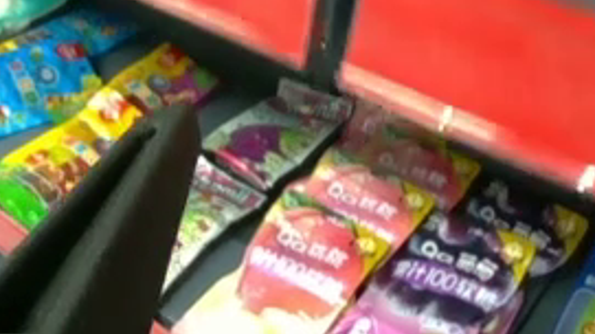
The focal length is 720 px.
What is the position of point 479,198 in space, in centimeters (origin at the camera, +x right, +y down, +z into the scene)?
(17.8, 3.1, 67.9)

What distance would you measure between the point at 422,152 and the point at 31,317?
656mm

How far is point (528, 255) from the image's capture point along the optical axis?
598 mm

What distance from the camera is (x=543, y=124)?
0.177 meters

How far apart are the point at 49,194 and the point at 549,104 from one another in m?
0.652

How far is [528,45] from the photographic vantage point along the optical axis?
0.174 m

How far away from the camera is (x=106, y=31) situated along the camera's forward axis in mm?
959

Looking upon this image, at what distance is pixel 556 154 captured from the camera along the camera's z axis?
0.580 ft

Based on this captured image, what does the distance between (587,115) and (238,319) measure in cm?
48.8

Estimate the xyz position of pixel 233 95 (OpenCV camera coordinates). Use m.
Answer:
(-0.067, -0.082, 0.866)

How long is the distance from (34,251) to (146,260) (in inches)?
0.67

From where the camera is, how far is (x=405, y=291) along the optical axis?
0.604 m

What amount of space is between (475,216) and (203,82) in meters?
0.382

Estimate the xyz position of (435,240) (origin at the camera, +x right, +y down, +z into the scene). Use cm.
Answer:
(12.7, 6.6, 63.9)

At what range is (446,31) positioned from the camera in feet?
0.617

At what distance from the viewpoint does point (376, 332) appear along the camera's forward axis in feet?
1.923

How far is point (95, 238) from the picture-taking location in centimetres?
9.6

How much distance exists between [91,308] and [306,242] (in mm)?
564

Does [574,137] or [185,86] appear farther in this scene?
[185,86]
